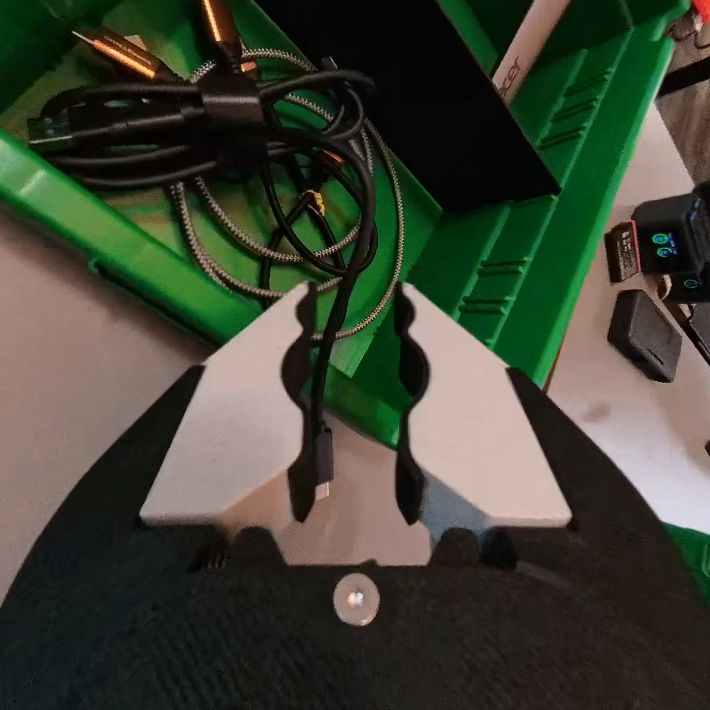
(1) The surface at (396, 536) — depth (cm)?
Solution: About 26.4 centimetres from the camera.
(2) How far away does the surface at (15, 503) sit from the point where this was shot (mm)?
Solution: Approximately 155 millimetres.
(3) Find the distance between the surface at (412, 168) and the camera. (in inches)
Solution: It's roughly 9.1 inches from the lens.
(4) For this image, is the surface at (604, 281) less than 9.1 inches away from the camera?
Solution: No.
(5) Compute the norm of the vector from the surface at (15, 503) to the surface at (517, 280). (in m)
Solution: 0.225 metres or so.
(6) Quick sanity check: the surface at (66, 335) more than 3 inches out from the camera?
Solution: Yes.
